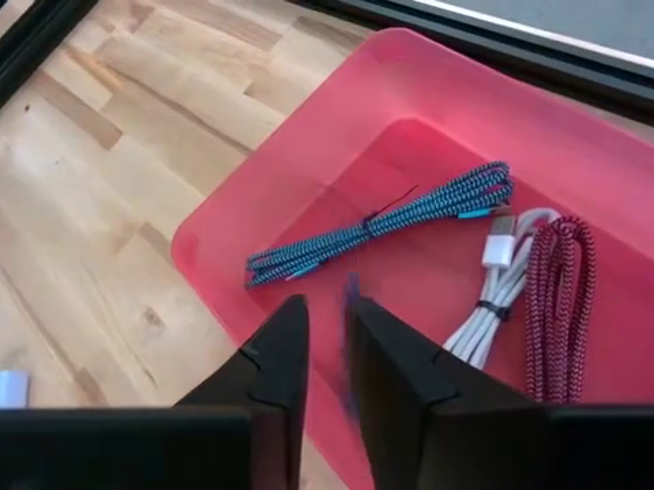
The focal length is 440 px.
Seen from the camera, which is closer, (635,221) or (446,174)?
(635,221)

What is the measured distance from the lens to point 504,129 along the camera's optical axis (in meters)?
0.254

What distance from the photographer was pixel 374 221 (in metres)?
0.266

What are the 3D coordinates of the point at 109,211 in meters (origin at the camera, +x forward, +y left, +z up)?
(0.361, 0.184, 0.028)

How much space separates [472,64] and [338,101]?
0.078m

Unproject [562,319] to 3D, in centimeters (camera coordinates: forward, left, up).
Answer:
(22.1, -11.3, -3.6)

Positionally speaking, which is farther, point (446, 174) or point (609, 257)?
point (446, 174)

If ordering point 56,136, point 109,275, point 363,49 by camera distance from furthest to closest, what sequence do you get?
point 56,136 > point 109,275 > point 363,49

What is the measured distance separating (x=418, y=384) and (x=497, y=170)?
21.2 centimetres

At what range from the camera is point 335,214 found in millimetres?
295

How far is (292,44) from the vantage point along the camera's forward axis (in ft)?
1.212

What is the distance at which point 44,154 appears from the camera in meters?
0.418

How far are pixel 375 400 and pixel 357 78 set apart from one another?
0.224m

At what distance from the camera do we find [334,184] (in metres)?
0.304

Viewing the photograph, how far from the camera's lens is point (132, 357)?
0.301 meters

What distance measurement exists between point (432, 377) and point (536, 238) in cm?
19.0

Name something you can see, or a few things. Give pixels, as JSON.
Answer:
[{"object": "white cable", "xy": [499, 294]}, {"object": "dark red cord", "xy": [560, 306]}, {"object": "teal braided cord", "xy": [383, 222]}]

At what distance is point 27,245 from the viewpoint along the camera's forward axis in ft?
1.236
